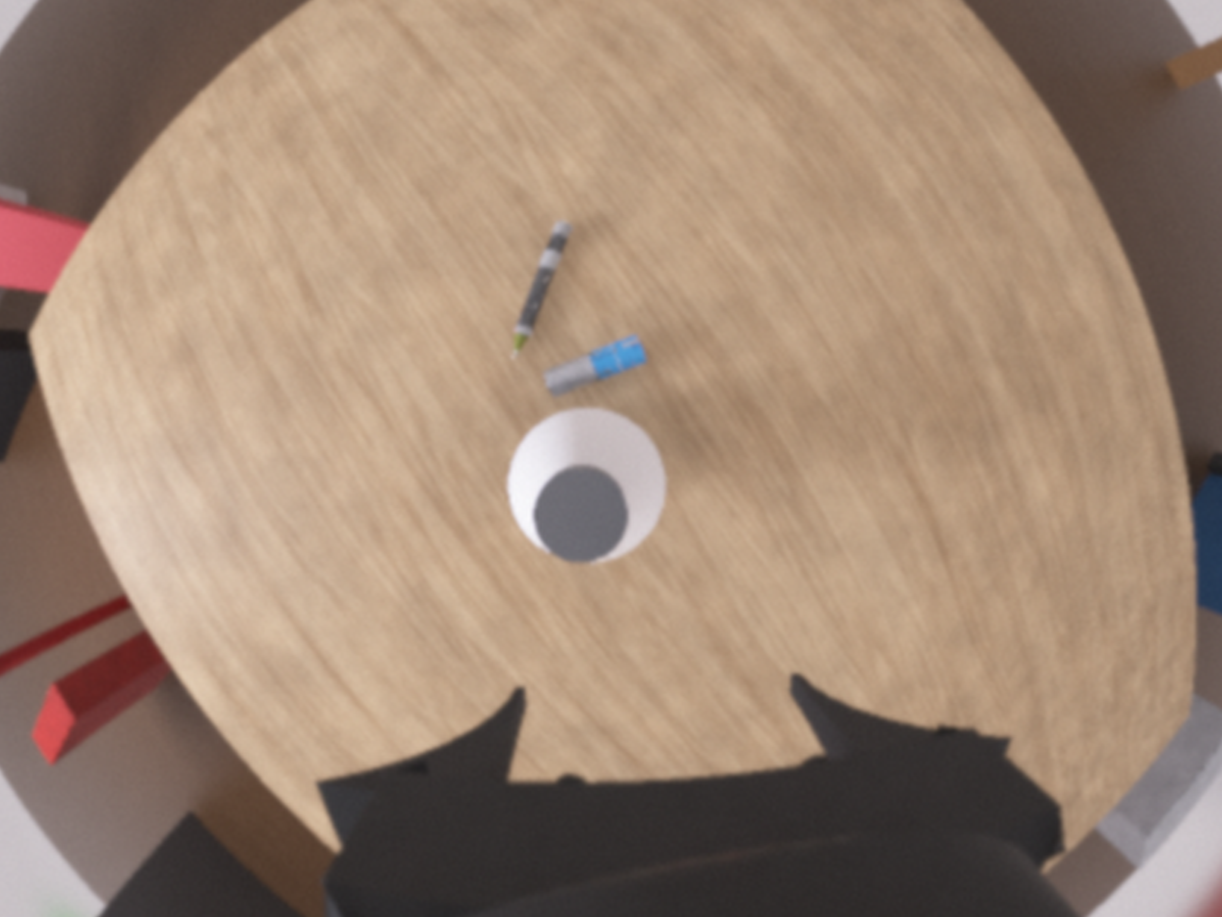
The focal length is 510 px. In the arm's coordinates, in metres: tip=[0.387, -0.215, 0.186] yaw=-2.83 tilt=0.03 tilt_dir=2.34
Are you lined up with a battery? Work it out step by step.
Battery: at (594, 365)
Going straight down, the gripper lands at: (622, 504)
Error right in the image ≈ -0.018 m
Error up in the image ≈ 0.100 m
Image right, in the arm's axes = (cos(yaw), sin(yaw)) = (cos(-2.83), sin(-2.83)) = (-0.952, -0.307)
Image up, in the arm's axes = (-sin(yaw), cos(yaw)) = (0.307, -0.952)
Move = error right * image right + error up * image up = -0.018 * (-0.952, -0.307) + 0.100 * (0.307, -0.952) = (0.048, -0.090) m
Goal = tip + move = (0.387, -0.215) + (0.048, -0.090) = (0.435, -0.305) m
Distance to move = sqrt(0.048^2 + (-0.090)^2) = 0.102 m
Lined up (within 0.02 m)? 0.102 >= 0.02, so no
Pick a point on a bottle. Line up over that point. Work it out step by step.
Bottle: at (586, 498)
Going straight down, the gripper lands at: (622, 504)
Error right in the image ≈ -0.018 m
Error up in the image ≈ 0.041 m
Image right, in the arm's axes = (cos(yaw), sin(yaw)) = (cos(-2.83), sin(-2.83)) = (-0.952, -0.307)
Image up, in the arm's axes = (-sin(yaw), cos(yaw)) = (0.307, -0.952)
Move = error right * image right + error up * image up = -0.018 * (-0.952, -0.307) + 0.041 * (0.307, -0.952) = (0.030, -0.034) m
Goal = tip + move = (0.387, -0.215) + (0.030, -0.034) = (0.417, -0.249) m
Distance to move = sqrt(0.030^2 + (-0.034)^2) = 0.045 m
Lined up already (within 0.02 m)? 0.045 >= 0.02, so no
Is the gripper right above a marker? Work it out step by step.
Marker: at (541, 283)
Going straight down, the gripper lands at: (622, 504)
Error right in the image ≈ -0.055 m
Error up in the image ≈ 0.163 m
Image right, in the arm's axes = (cos(yaw), sin(yaw)) = (cos(-2.83), sin(-2.83)) = (-0.952, -0.307)
Image up, in the arm's axes = (-sin(yaw), cos(yaw)) = (0.307, -0.952)
Move = error right * image right + error up * image up = -0.055 * (-0.952, -0.307) + 0.163 * (0.307, -0.952) = (0.102, -0.138) m
Goal = tip + move = (0.387, -0.215) + (0.102, -0.138) = (0.489, -0.353) m
Distance to move = sqrt(0.102^2 + (-0.138)^2) = 0.172 m
Lined up (within 0.02 m)? 0.172 >= 0.02, so no
